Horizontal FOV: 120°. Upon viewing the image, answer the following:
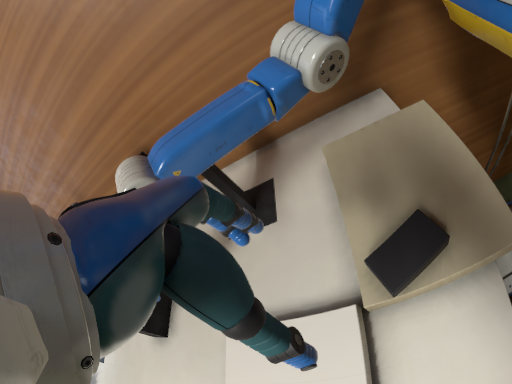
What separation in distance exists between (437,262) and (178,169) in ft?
1.152

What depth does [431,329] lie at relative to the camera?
0.726ft

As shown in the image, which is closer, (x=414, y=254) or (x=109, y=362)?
(x=414, y=254)

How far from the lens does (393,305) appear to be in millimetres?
273

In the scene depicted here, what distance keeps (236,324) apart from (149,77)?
0.586 metres

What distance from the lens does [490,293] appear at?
7.52 inches

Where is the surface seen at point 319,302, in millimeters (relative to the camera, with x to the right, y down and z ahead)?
(98, 171, 343)

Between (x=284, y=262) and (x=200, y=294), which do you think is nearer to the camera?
(x=200, y=294)

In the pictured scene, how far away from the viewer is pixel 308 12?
10.54 inches

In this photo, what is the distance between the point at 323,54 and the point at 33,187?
1.209m

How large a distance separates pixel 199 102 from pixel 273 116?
0.305 m

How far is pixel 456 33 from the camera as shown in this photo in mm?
376

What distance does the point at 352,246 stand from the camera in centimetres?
32.4

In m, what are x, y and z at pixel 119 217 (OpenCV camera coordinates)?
(-0.041, 0.008, 0.065)

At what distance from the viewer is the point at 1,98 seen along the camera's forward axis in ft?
1.480

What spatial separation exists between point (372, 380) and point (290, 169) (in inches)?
17.74

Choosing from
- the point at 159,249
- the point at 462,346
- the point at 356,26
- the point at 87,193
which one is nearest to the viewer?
the point at 159,249

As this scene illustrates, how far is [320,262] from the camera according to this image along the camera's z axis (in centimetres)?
38.3

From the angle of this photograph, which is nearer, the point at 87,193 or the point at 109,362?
the point at 109,362

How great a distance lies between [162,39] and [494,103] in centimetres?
101.1

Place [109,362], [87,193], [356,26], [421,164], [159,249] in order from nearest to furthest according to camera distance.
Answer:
[159,249] < [421,164] < [356,26] < [109,362] < [87,193]

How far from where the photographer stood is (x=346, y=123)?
53.1 cm

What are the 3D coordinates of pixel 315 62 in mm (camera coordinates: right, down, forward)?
(79, -172, 287)
